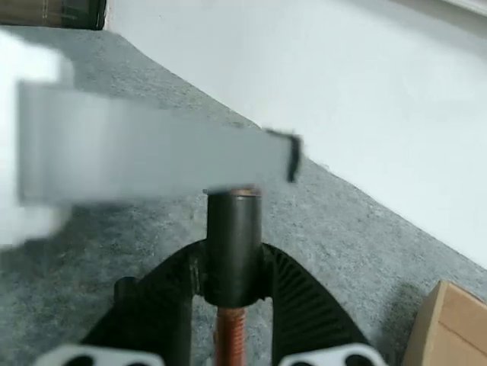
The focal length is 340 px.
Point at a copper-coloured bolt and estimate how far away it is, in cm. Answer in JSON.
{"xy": [228, 331], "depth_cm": 11.7}
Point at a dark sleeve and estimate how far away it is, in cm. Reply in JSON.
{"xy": [233, 229], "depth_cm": 11.4}
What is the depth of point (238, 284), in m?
0.114
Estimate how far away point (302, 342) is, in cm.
8.0
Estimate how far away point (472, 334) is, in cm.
29.6
